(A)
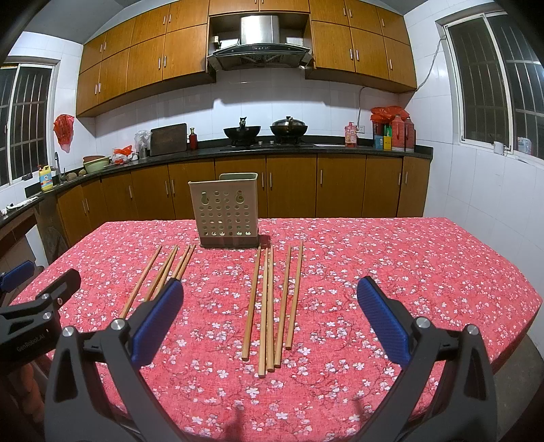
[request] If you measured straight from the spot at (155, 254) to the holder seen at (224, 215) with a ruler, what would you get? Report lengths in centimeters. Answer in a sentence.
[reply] Between the spot at (155, 254) and the holder seen at (224, 215), the distance is 17.8 cm.
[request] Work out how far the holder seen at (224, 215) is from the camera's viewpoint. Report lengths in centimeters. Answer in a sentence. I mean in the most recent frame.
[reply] The holder seen at (224, 215) sits 41.1 cm from the camera.
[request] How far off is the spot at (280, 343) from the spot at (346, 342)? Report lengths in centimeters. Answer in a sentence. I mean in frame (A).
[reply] The direct distance between the spot at (346, 342) and the spot at (280, 343) works out to 8.0 cm.
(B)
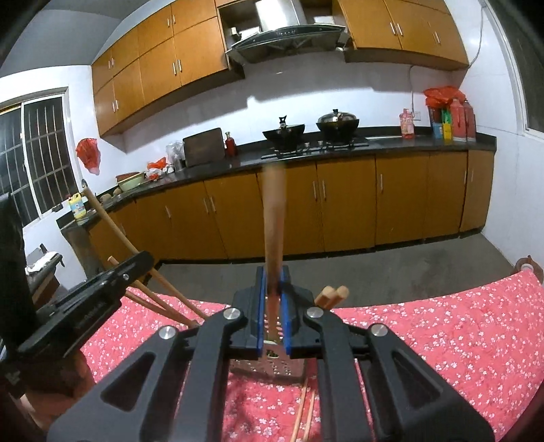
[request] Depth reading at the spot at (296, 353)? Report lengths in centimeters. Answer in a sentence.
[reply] The estimated depth of the spot at (296, 353) from the camera is 6.6 cm.
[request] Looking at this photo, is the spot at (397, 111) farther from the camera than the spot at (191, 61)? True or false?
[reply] True
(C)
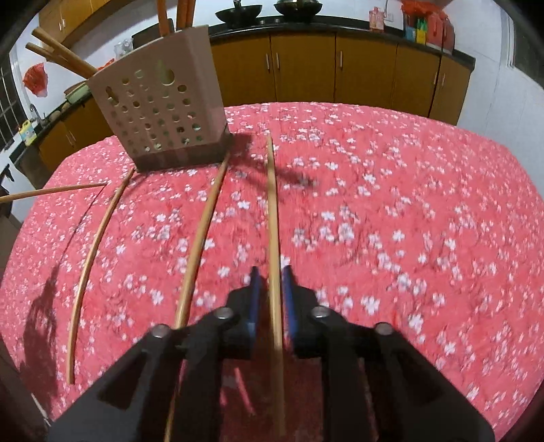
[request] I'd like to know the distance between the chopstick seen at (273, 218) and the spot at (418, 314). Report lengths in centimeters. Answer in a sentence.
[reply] The actual distance between the chopstick seen at (273, 218) and the spot at (418, 314) is close to 12.9 cm.
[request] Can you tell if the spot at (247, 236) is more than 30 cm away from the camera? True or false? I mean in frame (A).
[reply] True
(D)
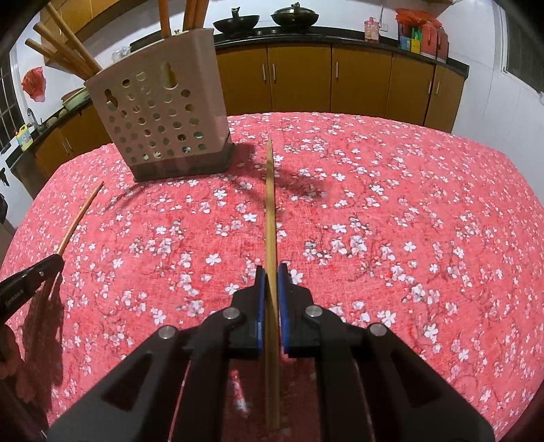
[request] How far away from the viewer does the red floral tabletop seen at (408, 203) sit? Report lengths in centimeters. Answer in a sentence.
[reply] The range from the camera to the red floral tabletop seen at (408, 203) is 16.4 cm.
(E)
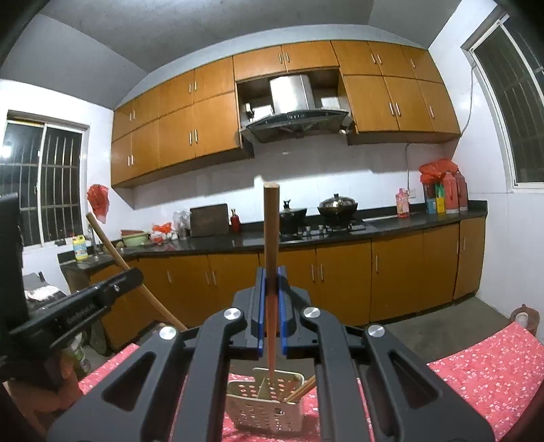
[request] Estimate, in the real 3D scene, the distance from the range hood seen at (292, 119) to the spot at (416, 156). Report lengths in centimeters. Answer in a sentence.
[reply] Between the range hood seen at (292, 119) and the spot at (416, 156), the distance is 132.2 cm.
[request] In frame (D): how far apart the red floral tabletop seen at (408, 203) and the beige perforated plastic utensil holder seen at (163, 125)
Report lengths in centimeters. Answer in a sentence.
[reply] Going straight from the red floral tabletop seen at (408, 203) to the beige perforated plastic utensil holder seen at (163, 125) covers 24.3 cm.
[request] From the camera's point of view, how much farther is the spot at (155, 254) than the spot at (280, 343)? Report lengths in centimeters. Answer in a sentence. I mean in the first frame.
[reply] Along the optical axis, the spot at (155, 254) is offset behind the spot at (280, 343) by 18.8 cm.
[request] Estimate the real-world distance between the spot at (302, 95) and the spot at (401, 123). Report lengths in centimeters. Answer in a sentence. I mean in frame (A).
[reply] The spot at (401, 123) lies at a distance from the spot at (302, 95) of about 101.8 cm.
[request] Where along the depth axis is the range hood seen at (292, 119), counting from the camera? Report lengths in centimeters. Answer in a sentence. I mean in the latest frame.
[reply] The range hood seen at (292, 119) sits 140.8 cm from the camera.
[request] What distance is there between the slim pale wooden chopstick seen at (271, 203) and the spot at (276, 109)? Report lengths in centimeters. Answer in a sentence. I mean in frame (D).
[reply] The distance of the slim pale wooden chopstick seen at (271, 203) from the spot at (276, 109) is about 126.2 cm.
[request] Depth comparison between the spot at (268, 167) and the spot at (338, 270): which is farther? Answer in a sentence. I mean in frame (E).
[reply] Comparing the spot at (338, 270) and the spot at (268, 167), the more distant object is the spot at (268, 167).
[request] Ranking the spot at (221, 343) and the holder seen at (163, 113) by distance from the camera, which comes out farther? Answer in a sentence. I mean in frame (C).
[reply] Between the spot at (221, 343) and the holder seen at (163, 113), the more distant from the lens is the holder seen at (163, 113).
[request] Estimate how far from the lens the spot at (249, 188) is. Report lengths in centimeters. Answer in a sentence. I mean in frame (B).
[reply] From where the picture was taken, the spot at (249, 188) is about 135.8 cm away.
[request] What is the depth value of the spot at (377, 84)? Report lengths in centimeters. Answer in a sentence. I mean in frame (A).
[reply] From the lens, the spot at (377, 84) is about 161.3 cm away.
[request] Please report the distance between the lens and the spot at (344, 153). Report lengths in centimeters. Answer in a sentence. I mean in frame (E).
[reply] From the lens, the spot at (344, 153) is about 178.2 cm away.
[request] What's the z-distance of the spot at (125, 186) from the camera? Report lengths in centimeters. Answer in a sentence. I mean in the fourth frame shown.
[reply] Measured from the camera, the spot at (125, 186) is 21.7 cm away.
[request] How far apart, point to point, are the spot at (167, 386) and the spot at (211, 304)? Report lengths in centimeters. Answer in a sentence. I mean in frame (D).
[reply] Between the spot at (167, 386) and the spot at (211, 304), the distance is 7.9 cm.
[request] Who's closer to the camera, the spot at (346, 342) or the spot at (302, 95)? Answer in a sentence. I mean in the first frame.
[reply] Comparing the spot at (346, 342) and the spot at (302, 95), the smaller distance from the camera belongs to the spot at (346, 342).
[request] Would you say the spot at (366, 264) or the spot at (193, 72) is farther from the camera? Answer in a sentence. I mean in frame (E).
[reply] Comparing how far the spot at (366, 264) and the spot at (193, 72) are from the camera, the farther is the spot at (193, 72).
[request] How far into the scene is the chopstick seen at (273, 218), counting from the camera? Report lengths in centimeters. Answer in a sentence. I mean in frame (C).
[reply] The z-distance from the camera to the chopstick seen at (273, 218) is 16.2 cm.
